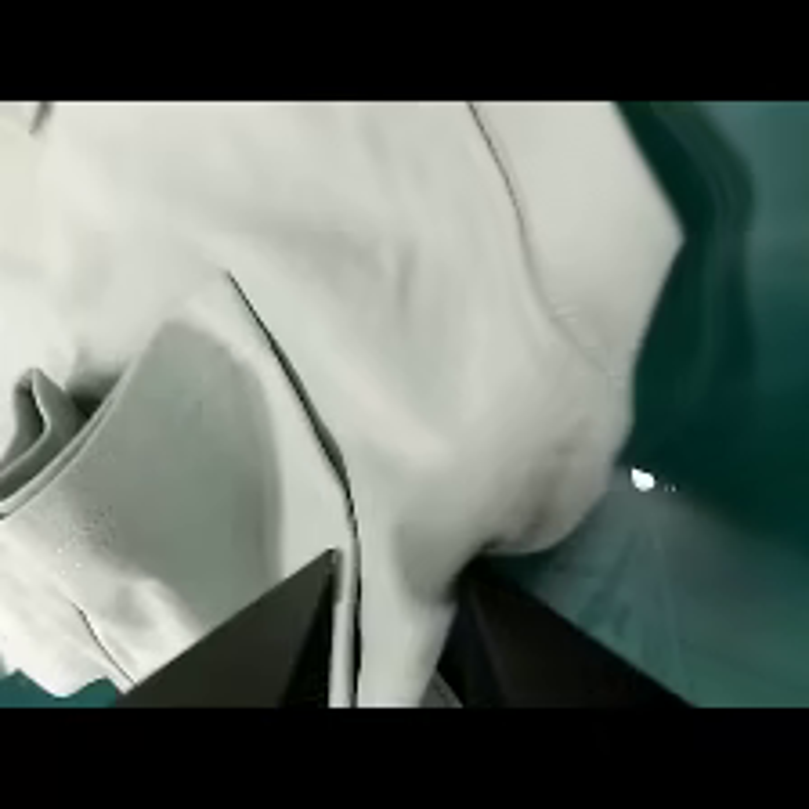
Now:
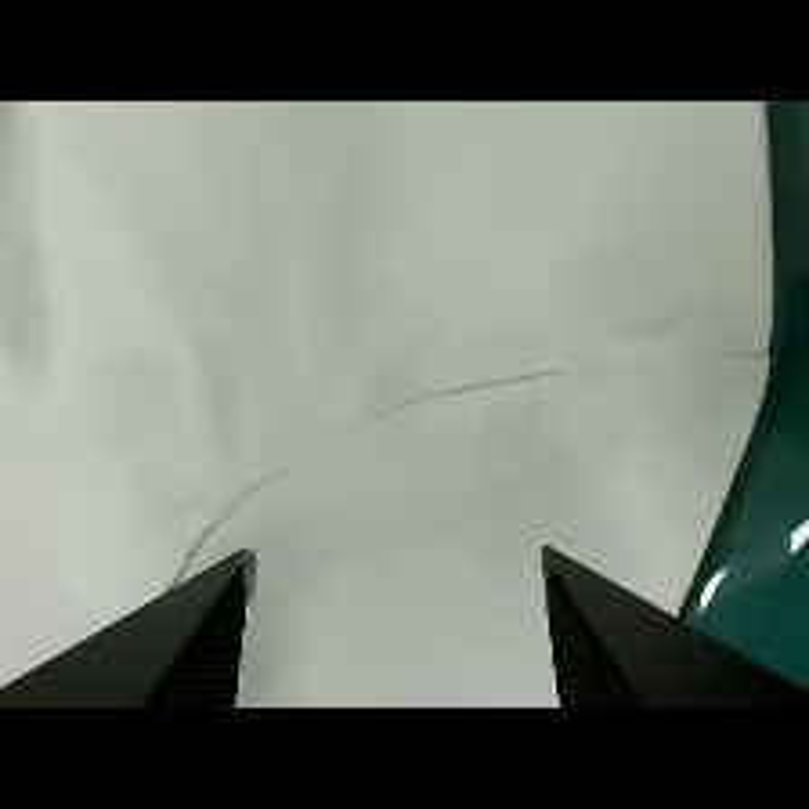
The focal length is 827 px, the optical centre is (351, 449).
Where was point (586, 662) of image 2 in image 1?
on the gripper
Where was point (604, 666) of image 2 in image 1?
on the gripper
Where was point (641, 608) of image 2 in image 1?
on the gripper
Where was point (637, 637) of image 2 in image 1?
on the gripper
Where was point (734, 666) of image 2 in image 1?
on the gripper
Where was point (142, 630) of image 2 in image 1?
on the gripper
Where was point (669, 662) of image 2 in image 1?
on the gripper
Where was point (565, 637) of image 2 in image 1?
on the gripper
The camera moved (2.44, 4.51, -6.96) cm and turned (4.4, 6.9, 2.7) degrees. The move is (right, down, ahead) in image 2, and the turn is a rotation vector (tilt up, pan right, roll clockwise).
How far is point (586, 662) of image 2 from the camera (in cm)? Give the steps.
Same point in image 1: it moves with the camera, so can't triangulate
Depth by eye ≈ 15.0 cm
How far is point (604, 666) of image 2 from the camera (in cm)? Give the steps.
Same point in image 1: it moves with the camera, so can't triangulate
Depth by eye ≈ 14.1 cm
